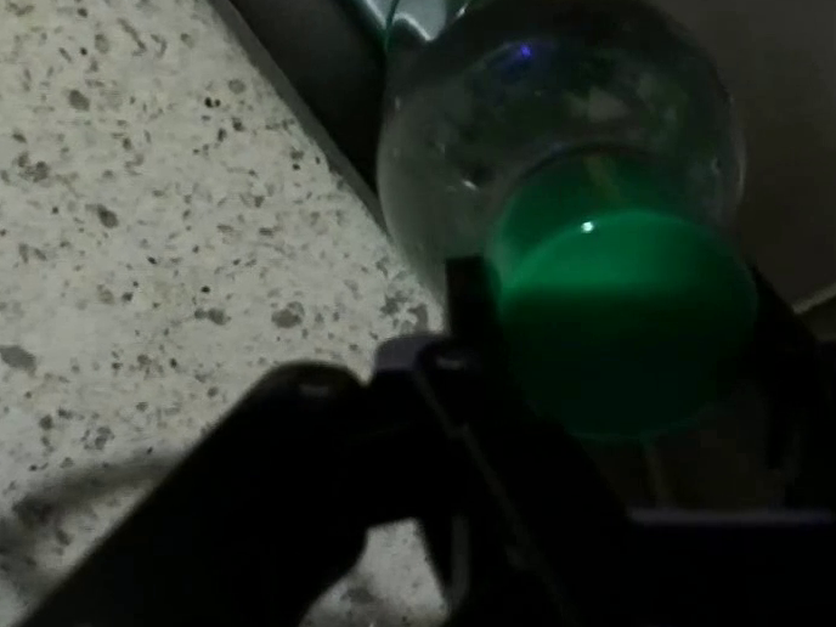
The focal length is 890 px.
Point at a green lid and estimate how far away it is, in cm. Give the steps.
Pixel: (622, 283)
Opposite edges: (507, 205), (711, 402)
Size in the image = √((711 - 507)² + (402 - 205)²) = 284 px
True size ≈ 4.6 cm
Distance from the camera = focal length · true size / size in the image = 890 · 4.6 / 284 = 14.4 cm
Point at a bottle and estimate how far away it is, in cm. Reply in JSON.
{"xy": [563, 146], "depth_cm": 16.6}
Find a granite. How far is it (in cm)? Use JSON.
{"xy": [12, 229], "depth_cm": 24.0}
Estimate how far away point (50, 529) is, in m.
0.283
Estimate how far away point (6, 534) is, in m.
0.284
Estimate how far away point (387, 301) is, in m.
0.250
